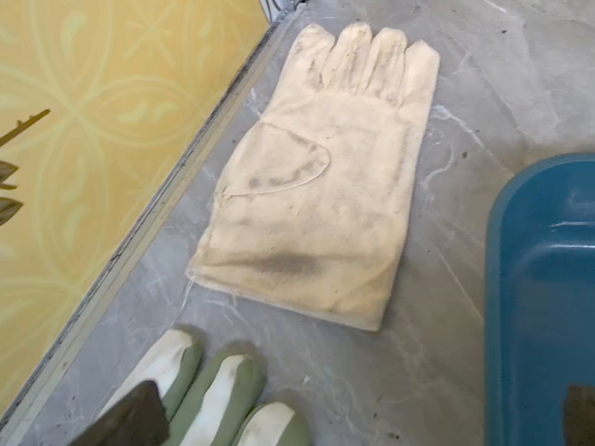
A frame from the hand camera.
Does the cream glove at pixel x=301, y=242 lie on the left-hand or right-hand side of the gripper? left
What forward advance puts the fingertips level with the cream glove at pixel x=301, y=242? 156 mm
